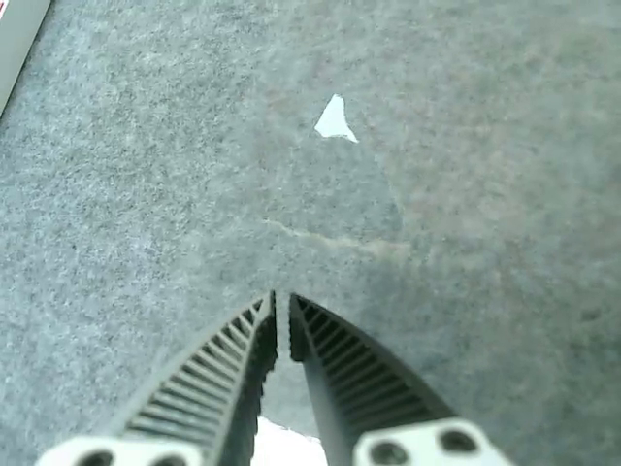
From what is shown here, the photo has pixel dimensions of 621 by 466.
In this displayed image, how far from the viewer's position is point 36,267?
211 millimetres

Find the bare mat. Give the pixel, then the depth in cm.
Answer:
(465, 194), 16.7 cm

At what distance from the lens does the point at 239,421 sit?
0.09 m

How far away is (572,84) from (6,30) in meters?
0.28

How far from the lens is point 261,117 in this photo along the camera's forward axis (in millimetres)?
200

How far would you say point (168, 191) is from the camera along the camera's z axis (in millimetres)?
204

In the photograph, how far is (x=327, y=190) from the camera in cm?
18.3

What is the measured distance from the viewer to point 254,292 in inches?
7.05

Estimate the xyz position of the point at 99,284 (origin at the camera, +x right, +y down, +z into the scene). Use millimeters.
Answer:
(-95, 24, 200)

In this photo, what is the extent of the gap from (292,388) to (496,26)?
0.17 meters

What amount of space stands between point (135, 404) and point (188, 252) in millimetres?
111

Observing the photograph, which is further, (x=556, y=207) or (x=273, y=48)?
(x=273, y=48)

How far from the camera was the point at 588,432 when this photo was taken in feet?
0.45

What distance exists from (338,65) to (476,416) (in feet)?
0.50

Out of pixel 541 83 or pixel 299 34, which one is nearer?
pixel 541 83

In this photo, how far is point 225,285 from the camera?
0.602 feet

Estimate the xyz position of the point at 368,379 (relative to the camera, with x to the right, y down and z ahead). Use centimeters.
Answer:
(1.3, 3.1, 9.3)

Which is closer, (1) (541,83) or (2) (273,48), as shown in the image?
(1) (541,83)
